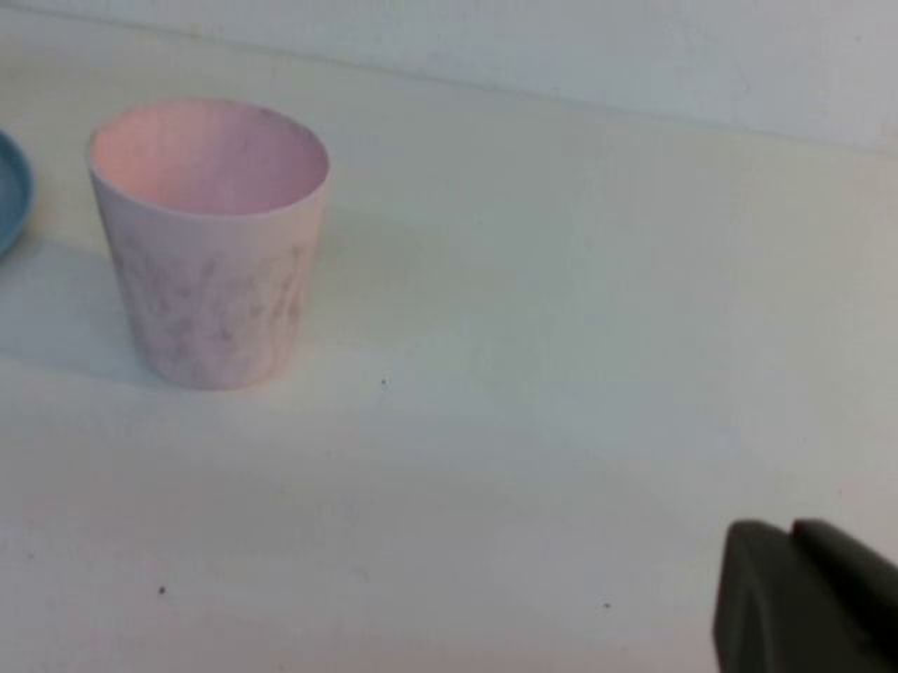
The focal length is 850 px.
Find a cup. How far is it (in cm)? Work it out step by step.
Pixel: (211, 188)
Edge pixels: (193, 99), (260, 380)
Size in pixels = √((260 − 193)² + (380 − 99)²) = 289 px
True size ≈ 10.6 cm
Depth = focal length × true size / size in pixels = 850 × 10.6 / 289 = 31.2 cm
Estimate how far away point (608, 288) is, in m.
0.42
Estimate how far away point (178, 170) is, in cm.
31.7
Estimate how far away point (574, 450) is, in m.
0.34
